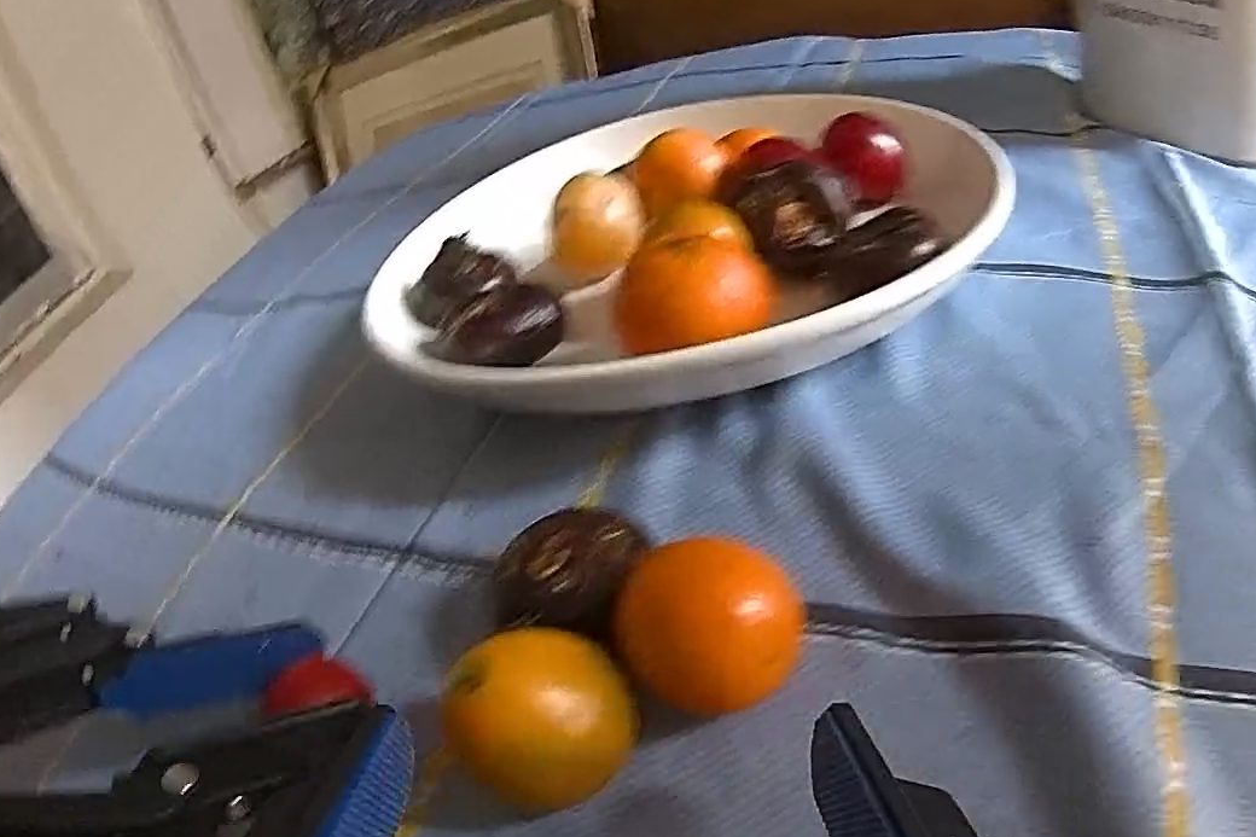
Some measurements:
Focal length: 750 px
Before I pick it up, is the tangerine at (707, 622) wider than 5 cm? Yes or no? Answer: no
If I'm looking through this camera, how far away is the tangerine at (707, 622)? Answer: 13.7 cm
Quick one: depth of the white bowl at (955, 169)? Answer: 24.7 cm
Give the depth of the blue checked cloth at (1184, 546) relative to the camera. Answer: 14.1 cm
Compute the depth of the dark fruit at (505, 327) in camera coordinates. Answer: 24.2 cm
